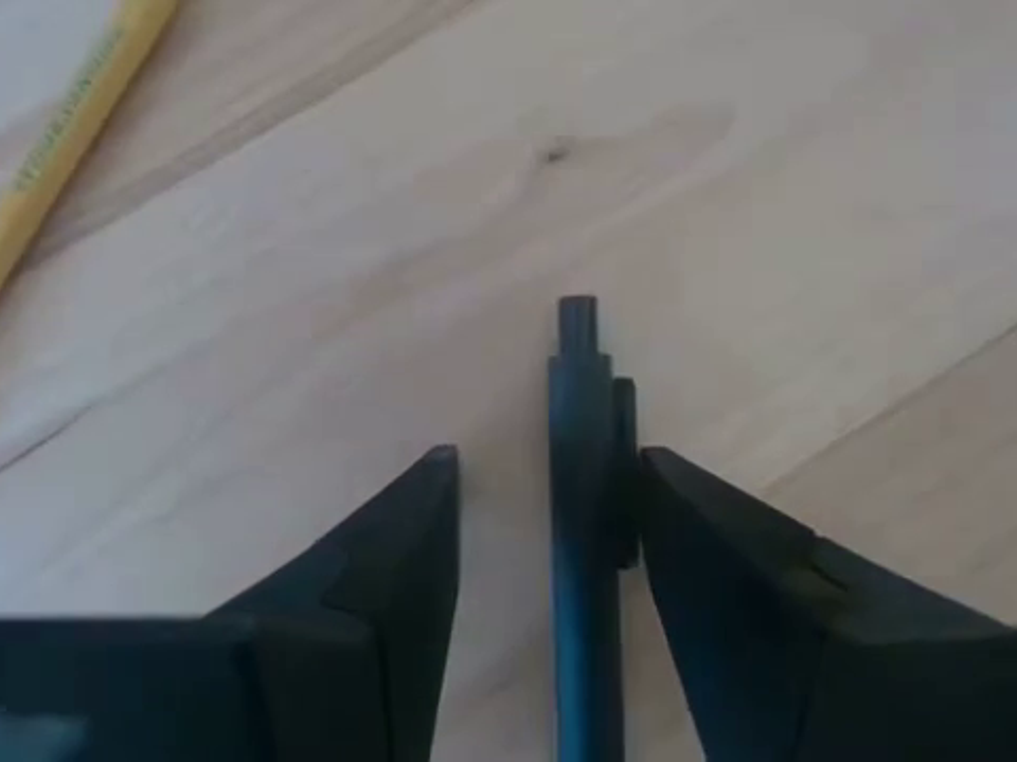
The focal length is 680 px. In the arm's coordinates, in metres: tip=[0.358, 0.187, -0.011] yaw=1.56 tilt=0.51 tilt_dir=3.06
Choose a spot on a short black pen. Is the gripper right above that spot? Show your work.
Short black pen: pixel (585, 498)
Going straight down, the gripper lands at: (546, 495)
Offset right in the picture ≈ 0.005 m
Offset up in the picture ≈ 0.000 m
Picture right, in the arm's axes = (cos(yaw), sin(yaw)) = (cos(1.56), sin(1.56)) = (0.011, 1.000)
Picture up, in the arm's axes = (-sin(yaw), cos(yaw)) = (-1.000, 0.011)
Move = offset right × picture right + offset up × picture up = 0.005 × (0.011, 1.000) + 0.000 × (-1.000, 0.011) = (0.000, 0.005) m
Goal = tip + move = (0.358, 0.187) + (0.000, 0.005) = (0.358, 0.192) m
Distance to move = √(0.000² + 0.005²) = 0.005 m
Lined up (within 0.02 m)? 0.005 < 0.02, so yes
